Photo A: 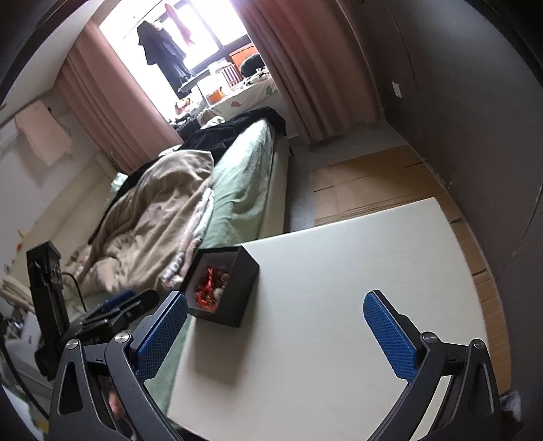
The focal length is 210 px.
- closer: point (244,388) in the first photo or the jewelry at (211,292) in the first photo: point (244,388) in the first photo
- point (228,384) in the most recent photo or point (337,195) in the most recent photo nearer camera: point (228,384) in the most recent photo
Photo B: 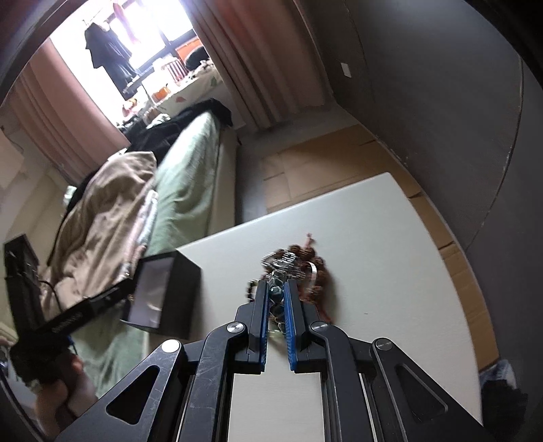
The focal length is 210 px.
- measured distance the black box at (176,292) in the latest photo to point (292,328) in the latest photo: 22.5 centimetres
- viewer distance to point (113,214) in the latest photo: 46.7 centimetres
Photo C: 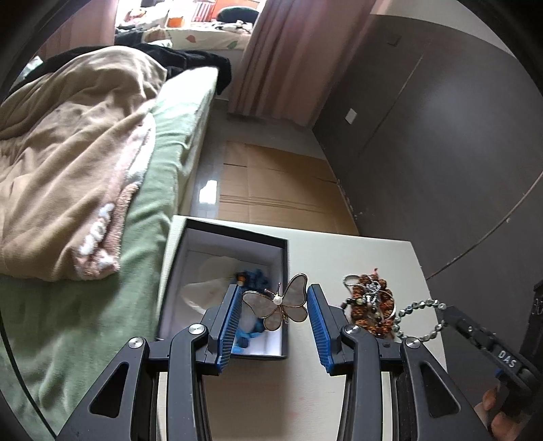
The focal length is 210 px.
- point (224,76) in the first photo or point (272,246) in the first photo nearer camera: point (272,246) in the first photo
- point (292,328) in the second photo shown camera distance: 7.6 centimetres
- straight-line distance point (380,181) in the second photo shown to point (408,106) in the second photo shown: 58.3 centimetres
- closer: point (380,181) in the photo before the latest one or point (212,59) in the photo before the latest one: point (380,181) in the photo before the latest one
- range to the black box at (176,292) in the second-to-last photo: 25.0 centimetres
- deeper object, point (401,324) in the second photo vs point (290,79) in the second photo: point (290,79) in the second photo
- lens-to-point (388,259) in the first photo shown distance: 24.9 centimetres
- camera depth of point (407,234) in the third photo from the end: 25.3 centimetres
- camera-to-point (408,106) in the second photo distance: 53.7 centimetres
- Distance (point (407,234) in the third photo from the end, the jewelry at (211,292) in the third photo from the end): 31.1 centimetres
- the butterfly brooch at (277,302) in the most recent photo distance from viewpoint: 14.6 centimetres
